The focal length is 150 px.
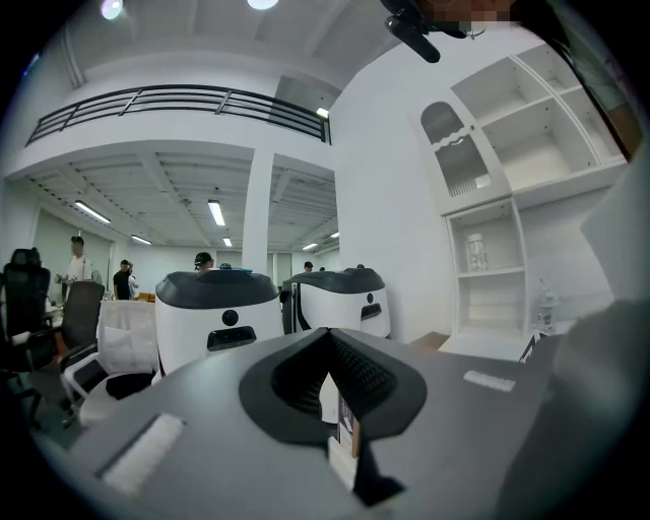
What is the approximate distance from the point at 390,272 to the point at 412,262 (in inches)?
7.53

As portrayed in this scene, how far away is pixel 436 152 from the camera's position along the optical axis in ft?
1.708

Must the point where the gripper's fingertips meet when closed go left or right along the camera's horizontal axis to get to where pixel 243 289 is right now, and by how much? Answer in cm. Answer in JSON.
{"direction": "left", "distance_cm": 29.9}

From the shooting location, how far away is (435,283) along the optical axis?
74.7 centimetres

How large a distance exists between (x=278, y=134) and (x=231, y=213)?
229.9 centimetres

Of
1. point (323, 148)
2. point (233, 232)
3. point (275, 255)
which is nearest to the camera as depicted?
point (323, 148)

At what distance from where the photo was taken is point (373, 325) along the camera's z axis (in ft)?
2.458

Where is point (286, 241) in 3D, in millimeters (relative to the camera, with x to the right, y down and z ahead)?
(-1437, -571, 5267)

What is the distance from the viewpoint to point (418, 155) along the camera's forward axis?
2.623 feet

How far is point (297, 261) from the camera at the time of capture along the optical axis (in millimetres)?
5072

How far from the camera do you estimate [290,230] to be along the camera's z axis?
4.363 metres

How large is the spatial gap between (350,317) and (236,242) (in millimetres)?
4984

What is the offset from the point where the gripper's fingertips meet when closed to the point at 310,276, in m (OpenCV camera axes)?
(-0.101, 0.051, 0.702)

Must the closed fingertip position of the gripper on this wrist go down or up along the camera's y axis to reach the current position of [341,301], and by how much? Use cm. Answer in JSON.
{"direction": "down", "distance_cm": 14.7}

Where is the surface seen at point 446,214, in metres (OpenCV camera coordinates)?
(0.483, -0.174, 0.520)

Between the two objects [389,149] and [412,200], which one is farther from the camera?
[389,149]

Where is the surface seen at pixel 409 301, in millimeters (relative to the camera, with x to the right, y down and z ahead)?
(522, 279, 885)

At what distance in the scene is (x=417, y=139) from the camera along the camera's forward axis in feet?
1.918

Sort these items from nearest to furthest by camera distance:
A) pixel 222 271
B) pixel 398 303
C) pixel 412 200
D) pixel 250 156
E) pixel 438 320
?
pixel 222 271
pixel 438 320
pixel 412 200
pixel 398 303
pixel 250 156

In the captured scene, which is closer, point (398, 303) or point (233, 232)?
point (398, 303)

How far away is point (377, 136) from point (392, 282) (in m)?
1.249

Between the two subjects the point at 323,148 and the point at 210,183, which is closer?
the point at 323,148

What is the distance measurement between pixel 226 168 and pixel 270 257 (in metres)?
3.438

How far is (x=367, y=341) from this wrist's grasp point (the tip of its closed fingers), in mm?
33

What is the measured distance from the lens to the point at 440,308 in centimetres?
70.6

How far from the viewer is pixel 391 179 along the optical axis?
1.014m

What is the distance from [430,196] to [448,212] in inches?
13.19
